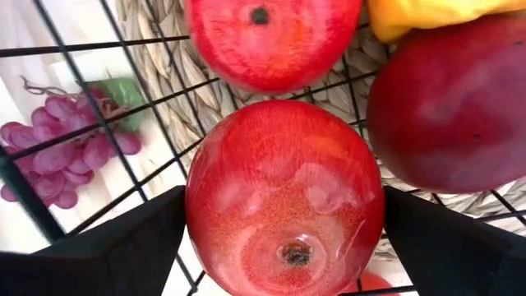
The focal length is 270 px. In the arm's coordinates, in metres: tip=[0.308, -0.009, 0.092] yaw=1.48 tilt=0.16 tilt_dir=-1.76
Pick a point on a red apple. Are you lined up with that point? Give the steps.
Red apple: at (271, 43)
Where the gripper would land: (286, 195)
Offset right in the picture ≈ -0.008 m
Offset up in the picture ≈ 0.057 m
Picture right, in the arm's axes = (cos(yaw), sin(yaw)) = (cos(1.48), sin(1.48)) = (0.091, 0.996)
Picture up, in the arm's axes = (-sin(yaw), cos(yaw)) = (-0.996, 0.091)
Move = offset right × picture right + offset up × picture up = -0.008 × (0.091, 0.996) + 0.057 × (-0.996, 0.091) = (-0.058, -0.003) m
Goal = tip + move = (0.308, -0.009) + (-0.058, -0.003) = (0.250, -0.012) m
Length of the move = √((-0.058)² + (-0.003)²) = 0.058 m
Lined up (within 0.02 m)? 0.058 ≥ 0.02, so no
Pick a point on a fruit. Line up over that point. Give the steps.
Fruit: at (283, 204)
Where the gripper would land: (286, 195)
Offset right in the picture ≈ 0.001 m
Offset up in the picture ≈ 0.013 m, after correcting for the viewing angle (in raw pixels, the point is below the landing spot)
Picture right, in the arm's axes = (cos(yaw), sin(yaw)) = (cos(1.48), sin(1.48)) = (0.091, 0.996)
Picture up, in the arm's axes = (-sin(yaw), cos(yaw)) = (-0.996, 0.091)
Move = offset right × picture right + offset up × picture up = 0.001 × (0.091, 0.996) + 0.013 × (-0.996, 0.091) = (-0.013, 0.002) m
Goal = tip + move = (0.308, -0.009) + (-0.013, 0.002) = (0.295, -0.007) m
Length of the move = √((-0.013)² + 0.002²) = 0.013 m
Lined up before moving (within 0.02 m)? 0.013 < 0.02, so yes
